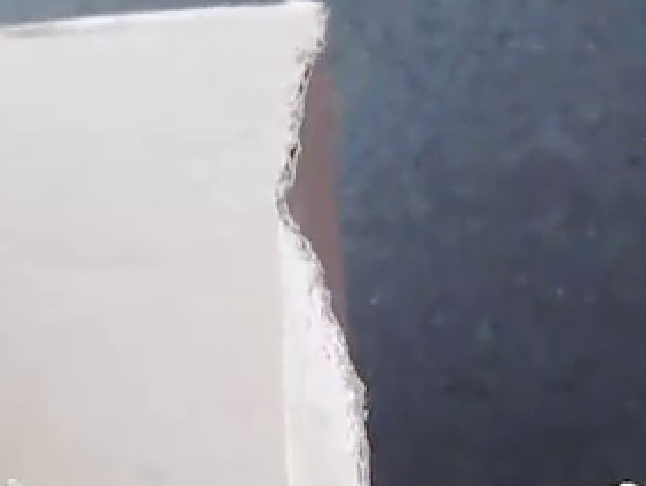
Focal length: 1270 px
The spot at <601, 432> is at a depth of 28.2 centimeters.
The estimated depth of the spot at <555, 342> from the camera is 29.0 centimeters.
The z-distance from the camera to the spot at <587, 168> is 29.6 centimeters.
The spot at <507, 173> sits 30.4 centimeters from the camera.
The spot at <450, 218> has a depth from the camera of 30.8 centimeters.
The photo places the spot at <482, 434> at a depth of 29.3 centimeters.
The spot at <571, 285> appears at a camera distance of 29.2 centimeters.
